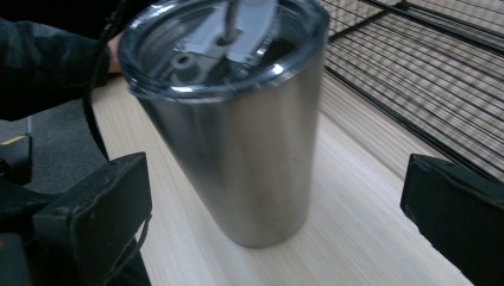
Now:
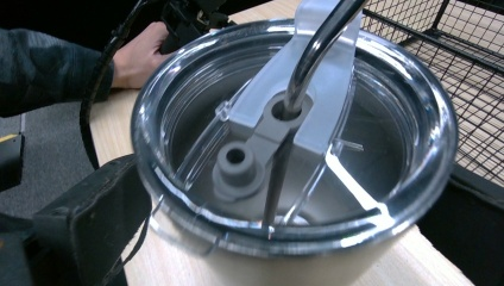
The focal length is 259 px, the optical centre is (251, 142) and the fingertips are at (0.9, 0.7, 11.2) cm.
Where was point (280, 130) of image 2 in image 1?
[219, 51]
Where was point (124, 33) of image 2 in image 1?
[117, 20]
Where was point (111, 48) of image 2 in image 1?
[106, 34]
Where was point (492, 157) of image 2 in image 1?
[455, 113]
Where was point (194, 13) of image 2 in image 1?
out of view
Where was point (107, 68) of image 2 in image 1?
[104, 53]
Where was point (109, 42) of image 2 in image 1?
[104, 28]
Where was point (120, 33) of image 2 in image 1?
[114, 20]
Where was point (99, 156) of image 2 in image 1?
[103, 134]
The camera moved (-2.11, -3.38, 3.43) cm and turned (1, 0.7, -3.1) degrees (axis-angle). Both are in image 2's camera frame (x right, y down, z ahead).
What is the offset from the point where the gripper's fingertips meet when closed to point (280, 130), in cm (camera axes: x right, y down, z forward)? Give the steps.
In image 1: (219, 51)
Lens distortion: small
Corrected for the turn = (219, 51) rotated by (-1, -0.7, 3.1) degrees = (221, 54)
Shift in y = 54 − 130 = -76 px
Pixels from centre = 54 − 142 = -88 px
Depth = (focal length × move down − pixels from centre × move ahead) / shift = (259 × (-3.38) − (-88) × 3.43) / (-76) = (-875.42 − (-301.84)) / (-76) = -573.58 / (-76) = 7.5 cm
Right of the camera = (x − centre x) × depth / focal length = (280 − 251) × 7.5 / 259 = 0.8 cm
Down from the camera = (y − centre y) × depth / focal length = (130 − 142) × 7.5 / 259 = -0.3 cm
From the fingertips = (right, down, depth) − fingertips = (0.8, -0.3, 7.5) − (0.9, 0.7, 11.2) = (-0.1, -1.0, -3.7) cm
Between the fingers? no
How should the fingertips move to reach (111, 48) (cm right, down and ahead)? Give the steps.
In image 1: (106, 34)
Lens distortion: small
Corrected for the turn = (106, 34) rotated by (-1, -0.7, 3.1) degrees = (109, 31)
Shift in y = 31 − 48 = -17 px
Pixels from centre = 31 − 142 = -111 px
Depth = (focal length × move down − pixels from centre × move ahead) / shift = (259 × (-3.38) − (-111) × 3.43) / (-17) = (-875.42 − (-380.73)) / (-17) = -494.69 / (-17) = 29.1 cm
Right of the camera ≈ -15.9 cm
Down from the camera ≈ -10.7 cm
From the fingertips = (right, down, depth) − fingertips = (-15.9, -10.7, 29.1) − (0.9, 0.7, 11.2) = (-16.8, -11.4, 17.9) cm
Between the fingers? no
